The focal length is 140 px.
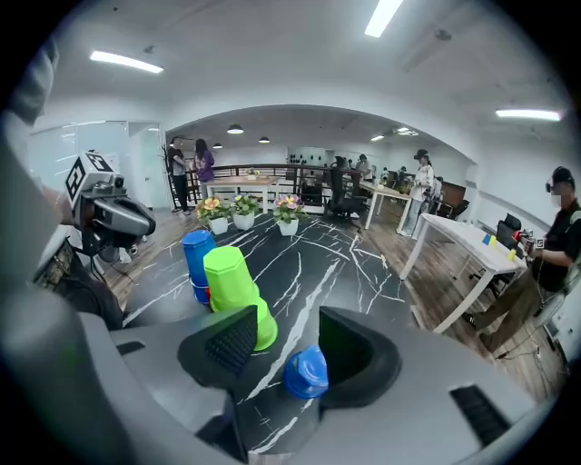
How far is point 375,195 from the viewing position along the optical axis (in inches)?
79.59

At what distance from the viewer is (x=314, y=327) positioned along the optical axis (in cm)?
22.7

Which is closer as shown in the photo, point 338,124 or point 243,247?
point 243,247

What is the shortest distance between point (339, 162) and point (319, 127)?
119.81 inches

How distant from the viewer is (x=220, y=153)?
3.879 meters

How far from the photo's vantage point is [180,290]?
0.271 meters

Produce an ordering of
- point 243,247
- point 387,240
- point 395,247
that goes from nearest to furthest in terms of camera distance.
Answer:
point 243,247, point 395,247, point 387,240

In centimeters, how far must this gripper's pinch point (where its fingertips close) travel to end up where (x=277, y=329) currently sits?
15.9

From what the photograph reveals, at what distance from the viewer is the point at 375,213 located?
3.139 meters

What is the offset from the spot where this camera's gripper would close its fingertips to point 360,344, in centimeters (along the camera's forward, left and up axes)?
(-4.7, -4.6, -0.5)

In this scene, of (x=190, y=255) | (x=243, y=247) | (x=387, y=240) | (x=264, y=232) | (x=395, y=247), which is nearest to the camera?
(x=190, y=255)

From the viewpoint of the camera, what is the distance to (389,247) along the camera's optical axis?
1.806 m

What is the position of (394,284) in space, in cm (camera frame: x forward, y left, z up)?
(31.0, -28.4, -12.3)

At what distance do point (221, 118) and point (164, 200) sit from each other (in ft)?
9.114

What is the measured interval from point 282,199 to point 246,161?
4.583 m

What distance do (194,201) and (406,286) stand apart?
426.0cm

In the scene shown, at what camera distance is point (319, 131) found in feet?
12.098

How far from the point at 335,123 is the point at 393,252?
4212 mm

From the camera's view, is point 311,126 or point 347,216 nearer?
point 347,216

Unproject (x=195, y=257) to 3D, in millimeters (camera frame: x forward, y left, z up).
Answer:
(182, 141, -27)

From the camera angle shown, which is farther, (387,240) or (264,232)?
(387,240)

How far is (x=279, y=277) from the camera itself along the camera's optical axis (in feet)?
1.102

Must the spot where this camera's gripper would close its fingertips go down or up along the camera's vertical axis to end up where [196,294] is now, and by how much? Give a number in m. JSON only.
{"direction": "down", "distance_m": 0.065}

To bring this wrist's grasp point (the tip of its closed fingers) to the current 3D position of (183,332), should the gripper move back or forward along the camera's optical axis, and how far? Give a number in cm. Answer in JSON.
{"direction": "back", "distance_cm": 5.6}

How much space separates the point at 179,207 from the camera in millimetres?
2995

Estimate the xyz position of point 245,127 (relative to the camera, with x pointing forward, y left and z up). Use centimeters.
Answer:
(349.7, 138.5, 349.7)

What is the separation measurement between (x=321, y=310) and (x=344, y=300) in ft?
0.711
